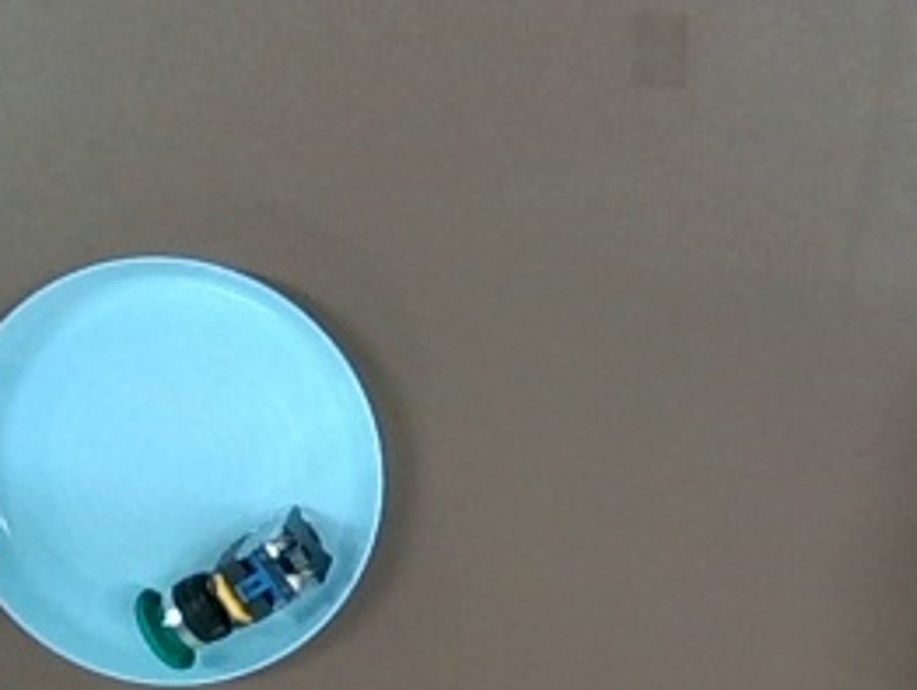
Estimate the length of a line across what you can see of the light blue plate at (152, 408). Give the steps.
Physical size ~ 18.2 cm
Edges: (166, 260), (166, 684)
Size in the image = 684 - 260 = 424 px
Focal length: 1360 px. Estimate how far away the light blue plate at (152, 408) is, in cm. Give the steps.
Depth = focal length * physical size / size in the image = 1360 * 18.2 / 424 = 58.4 cm
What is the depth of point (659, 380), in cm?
58.0
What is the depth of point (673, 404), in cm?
58.2
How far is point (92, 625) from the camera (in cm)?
59.5
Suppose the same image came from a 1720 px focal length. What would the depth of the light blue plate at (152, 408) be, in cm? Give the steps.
Depth = focal length * physical size / size in the image = 1720 * 18.2 / 424 = 73.8 cm
